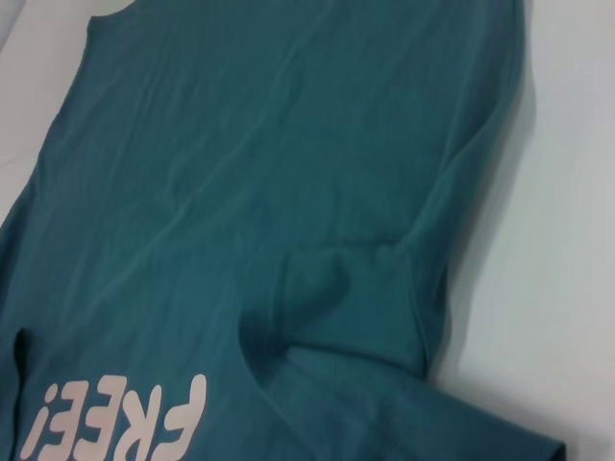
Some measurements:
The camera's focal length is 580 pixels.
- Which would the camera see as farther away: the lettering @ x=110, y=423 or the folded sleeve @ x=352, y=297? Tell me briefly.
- It's the lettering.
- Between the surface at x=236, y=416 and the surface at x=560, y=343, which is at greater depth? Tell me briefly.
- Farther: the surface at x=236, y=416
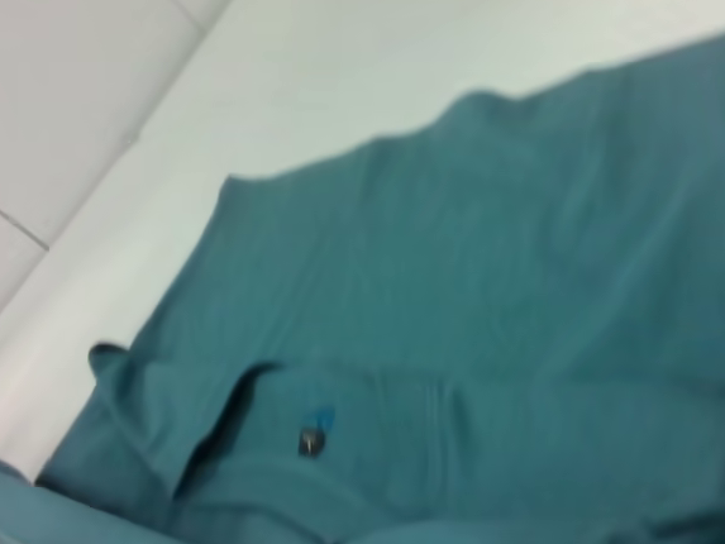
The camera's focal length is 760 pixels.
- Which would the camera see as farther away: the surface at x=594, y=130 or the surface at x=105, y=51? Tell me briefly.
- It's the surface at x=105, y=51.
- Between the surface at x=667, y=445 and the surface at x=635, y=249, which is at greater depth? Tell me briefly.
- Farther: the surface at x=635, y=249
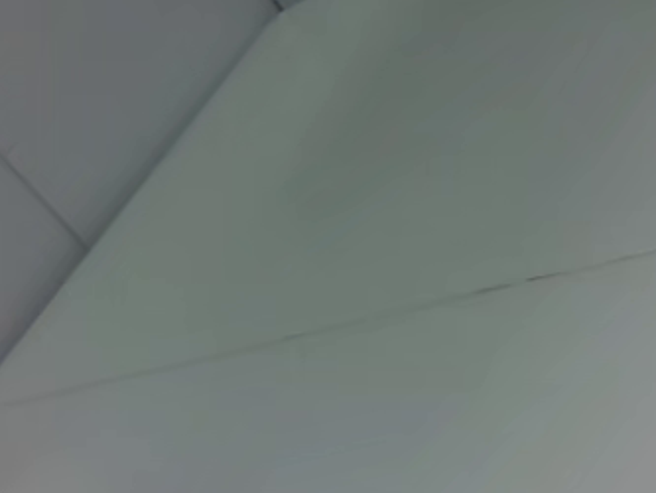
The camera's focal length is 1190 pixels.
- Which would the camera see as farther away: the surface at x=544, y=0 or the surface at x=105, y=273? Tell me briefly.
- It's the surface at x=105, y=273.
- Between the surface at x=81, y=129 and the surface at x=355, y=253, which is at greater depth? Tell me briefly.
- Farther: the surface at x=81, y=129
